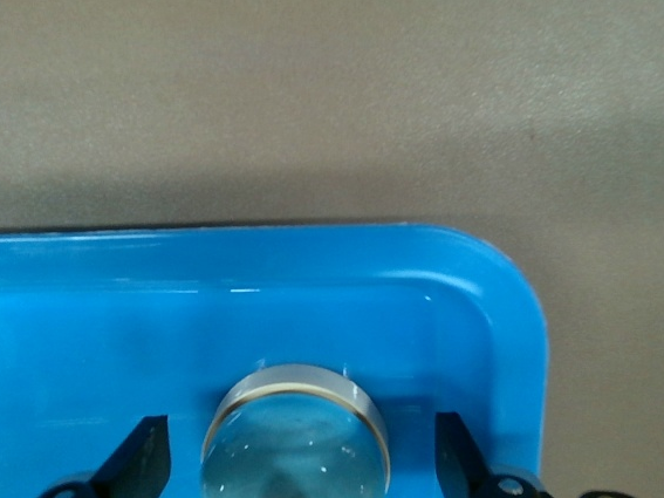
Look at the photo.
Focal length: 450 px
### How far is the spot at pixel 43,302 from where the picture was taken?
(A) 0.214 meters
(B) 0.108 meters
(C) 0.152 meters
(D) 0.077 meters
C

### What's the camera depth reading for the spot at pixel 326,322?
(A) 0.016 meters
(B) 0.034 meters
(C) 0.150 meters
(D) 0.072 meters
C

### Are the camera and the spot at pixel 125,5 separated by more than 0.2 meters?
(A) No
(B) Yes
A

### Quick one: depth of the spot at pixel 467,68?
(A) 0.203 meters
(B) 0.136 meters
(C) 0.305 meters
B

